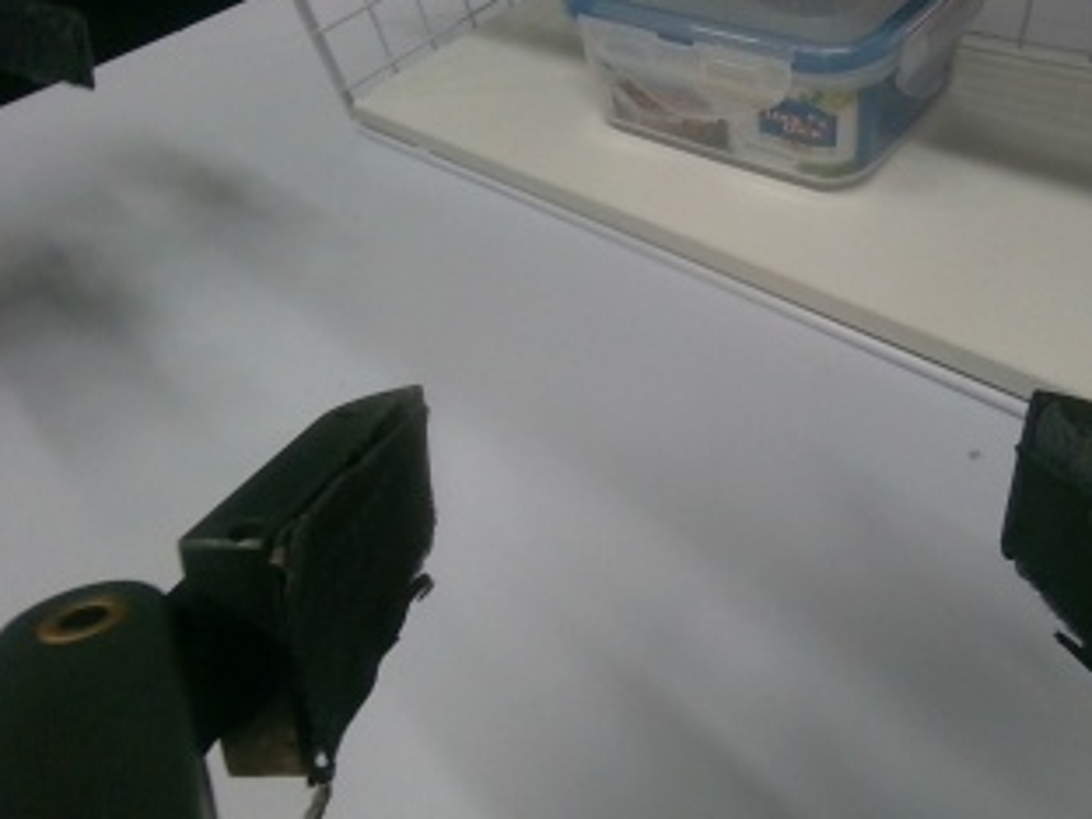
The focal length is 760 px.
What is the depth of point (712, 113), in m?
0.249
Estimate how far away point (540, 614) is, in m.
0.180
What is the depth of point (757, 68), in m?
0.220
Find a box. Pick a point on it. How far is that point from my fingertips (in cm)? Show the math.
Where the fingertips would meet: at (702, 442), depth ~ 11.2 cm
Box: at (782, 75), depth ~ 21.6 cm
Ahead = object depth - fingertip depth = 21.6 - 11.2 = 10.4 cm
Right of the fingertips ~ 3.1 cm
Down from the fingertips ~ -9.9 cm
Distance = sqrt(ahead**2 + right**2 + down**2) = sqrt(10.4**2 + 3.1**2 + (-9.9)**2) = 14.7 cm
